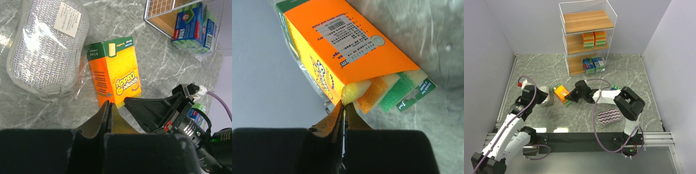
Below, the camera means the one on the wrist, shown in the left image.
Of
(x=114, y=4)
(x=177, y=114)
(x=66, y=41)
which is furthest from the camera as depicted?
(x=114, y=4)

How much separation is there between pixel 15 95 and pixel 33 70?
0.071 meters

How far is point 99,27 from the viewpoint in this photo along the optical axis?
30.1cm

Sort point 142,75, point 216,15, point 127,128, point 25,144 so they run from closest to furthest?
point 25,144 < point 127,128 < point 142,75 < point 216,15

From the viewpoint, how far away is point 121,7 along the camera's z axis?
0.330 metres

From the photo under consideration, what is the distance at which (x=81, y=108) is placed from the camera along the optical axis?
0.967 ft

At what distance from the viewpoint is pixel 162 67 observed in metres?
0.451

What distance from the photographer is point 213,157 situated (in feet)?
0.803

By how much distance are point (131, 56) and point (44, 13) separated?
0.155 m

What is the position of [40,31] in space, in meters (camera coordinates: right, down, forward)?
(-0.098, -0.072, 0.186)

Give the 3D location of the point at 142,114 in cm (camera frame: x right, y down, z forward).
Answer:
(4.8, 5.1, 26.6)

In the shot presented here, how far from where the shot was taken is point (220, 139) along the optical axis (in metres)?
0.225

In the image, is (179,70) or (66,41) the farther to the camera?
(179,70)

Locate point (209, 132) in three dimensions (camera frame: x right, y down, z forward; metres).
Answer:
(0.176, 0.085, 0.267)

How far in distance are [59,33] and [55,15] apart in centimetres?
2.4

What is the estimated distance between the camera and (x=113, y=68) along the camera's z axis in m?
0.252

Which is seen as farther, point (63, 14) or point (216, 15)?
point (216, 15)

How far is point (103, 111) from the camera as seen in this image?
11.4 centimetres

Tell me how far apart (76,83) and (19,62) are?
116mm

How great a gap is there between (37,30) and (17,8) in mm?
70

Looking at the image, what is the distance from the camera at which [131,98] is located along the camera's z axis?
0.280 meters

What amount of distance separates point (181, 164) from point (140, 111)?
243 mm

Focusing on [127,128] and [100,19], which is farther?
[100,19]
